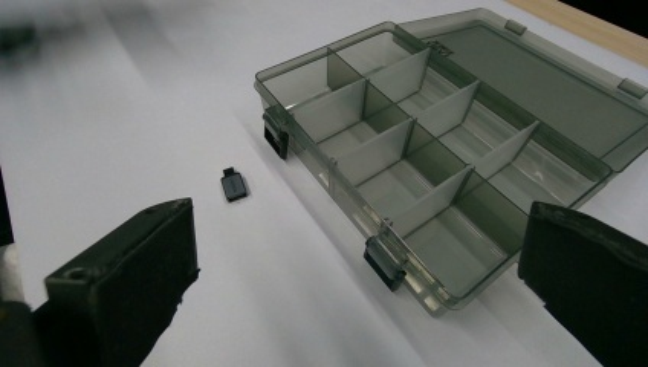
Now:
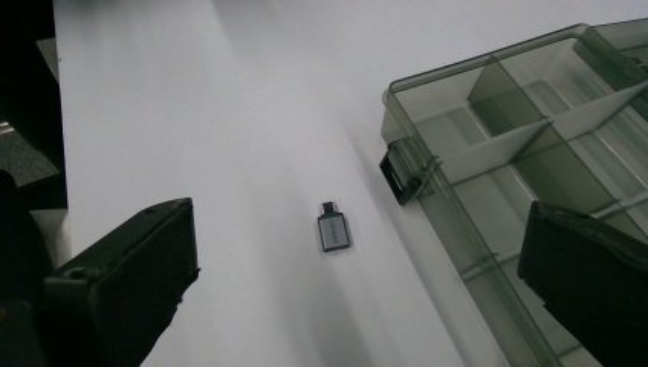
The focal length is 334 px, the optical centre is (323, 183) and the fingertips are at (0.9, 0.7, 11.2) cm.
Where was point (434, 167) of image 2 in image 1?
[290, 119]
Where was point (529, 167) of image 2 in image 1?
[376, 121]
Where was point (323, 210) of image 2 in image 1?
[224, 174]
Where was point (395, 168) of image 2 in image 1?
[271, 132]
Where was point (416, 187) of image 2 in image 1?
[286, 138]
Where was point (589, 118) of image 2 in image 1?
[405, 78]
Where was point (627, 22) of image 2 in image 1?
[420, 20]
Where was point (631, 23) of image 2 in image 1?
[425, 21]
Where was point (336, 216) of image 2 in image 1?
[235, 175]
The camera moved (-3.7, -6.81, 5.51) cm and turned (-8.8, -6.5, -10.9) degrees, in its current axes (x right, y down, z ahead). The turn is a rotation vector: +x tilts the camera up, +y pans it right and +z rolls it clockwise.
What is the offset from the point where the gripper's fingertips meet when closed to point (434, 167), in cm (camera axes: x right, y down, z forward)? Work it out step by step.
Match in image 1: (290, 119)
Lens distortion: small
Without the rotation = (290, 119) rotated by (8.8, 6.5, 10.9) degrees = (345, 63)
Shift in y = 63 − 167 = -104 px
Pixels from centre = 63 − 183 = -120 px
Depth = (focal length × move down − pixels from centre × move ahead) ÷ shift = (334 × (-6.81) − (-120) × 5.51) ÷ (-104) = (-2274.54 − (-661.2)) ÷ (-104) = -1613.34 ÷ (-104) = 15.5 cm
Right of the camera = (x − centre x) × depth ÷ focal length = (434 − 323) × 15.5 ÷ 334 = 5.2 cm
Down from the camera = (y − centre y) × depth ÷ focal length = (167 − 183) × 15.5 ÷ 334 = -0.7 cm
From the fingertips = (right, down, depth) − fingertips = (5.2, -0.7, 15.5) − (0.9, 0.7, 11.2) = (4.3, -1.4, 4.3) cm
Would closing now pinch that exact spot? no
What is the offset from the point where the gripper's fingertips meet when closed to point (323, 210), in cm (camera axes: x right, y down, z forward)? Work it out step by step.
Match in image 1: (224, 174)
Lens distortion: small
Without the rotation = (224, 174) rotated by (8.8, 6.5, 10.9) degrees = (271, 108)
Shift in y = 108 − 210 = -102 px
Pixels from centre = 108 − 183 = -75 px
Depth = (focal length × move down − pixels from centre × move ahead) ÷ shift = (334 × (-6.81) − (-75) × 5.51) ÷ (-102) = (-2274.54 − (-413.25)) ÷ (-102) = -1861.29 ÷ (-102) = 18.2 cm
Right of the camera = (x − centre x) × depth ÷ focal length = (323 − 323) × 18.2 ÷ 334 = 0.0 cm
Down from the camera = (y − centre y) × depth ÷ focal length = (210 − 183) × 18.2 ÷ 334 = 1.5 cm
From the fingertips = (right, down, depth) − fingertips = (0.0, 1.5, 18.2) − (0.9, 0.7, 11.2) = (-0.9, 0.8, 7.0) cm
Would closing now pinch that exact spot? no
